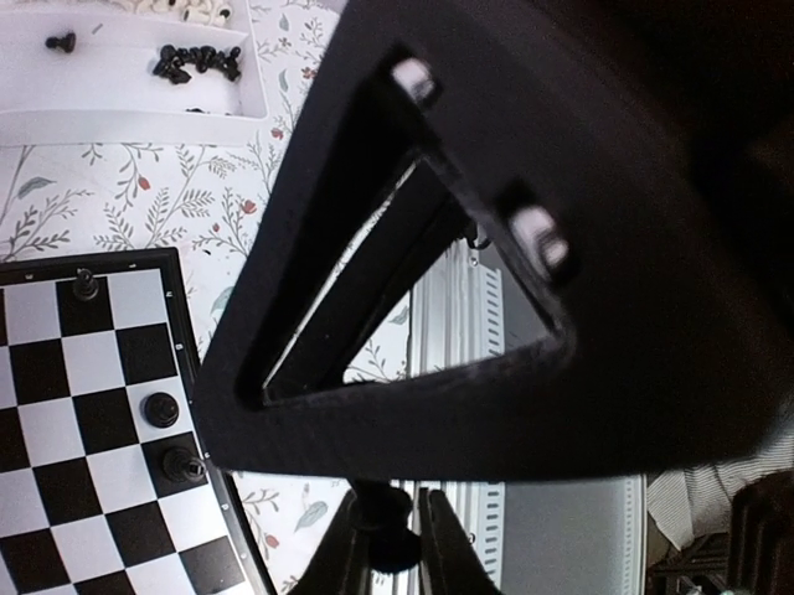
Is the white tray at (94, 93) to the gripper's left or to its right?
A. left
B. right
A

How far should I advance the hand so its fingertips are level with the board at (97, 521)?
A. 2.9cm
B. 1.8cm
A

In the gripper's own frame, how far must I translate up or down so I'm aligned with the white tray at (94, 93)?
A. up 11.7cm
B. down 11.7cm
A

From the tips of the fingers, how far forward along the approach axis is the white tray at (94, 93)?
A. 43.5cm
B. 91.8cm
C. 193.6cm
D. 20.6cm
D

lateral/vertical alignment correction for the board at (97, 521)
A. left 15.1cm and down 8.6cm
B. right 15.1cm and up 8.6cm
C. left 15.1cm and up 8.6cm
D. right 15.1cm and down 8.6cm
A

